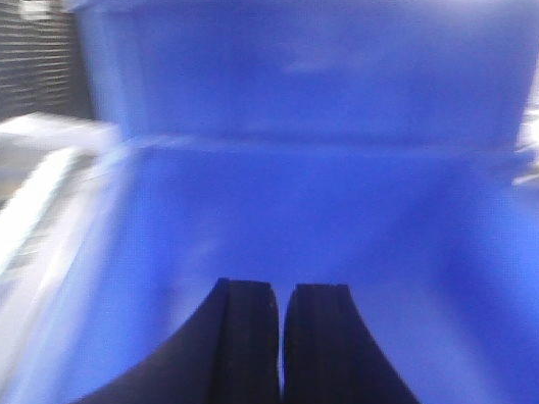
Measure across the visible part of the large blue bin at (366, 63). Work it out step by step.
Real size ≈ 44.7 cm
Endpoints: (87, 55), (534, 69)
Size in the image = sqrt((534 - 87)^2 + (69 - 55)^2) = 447 px
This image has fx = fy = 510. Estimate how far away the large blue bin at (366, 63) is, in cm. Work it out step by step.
Depth = focal length * real size / size in the image = 510 * 44.7 / 447 = 51.0 cm
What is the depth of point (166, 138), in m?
0.515
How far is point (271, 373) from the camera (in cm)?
8.5
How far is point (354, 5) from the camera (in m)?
0.471
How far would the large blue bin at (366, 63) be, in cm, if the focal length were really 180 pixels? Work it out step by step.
Depth = focal length * real size / size in the image = 180 * 44.7 / 447 = 18.0 cm
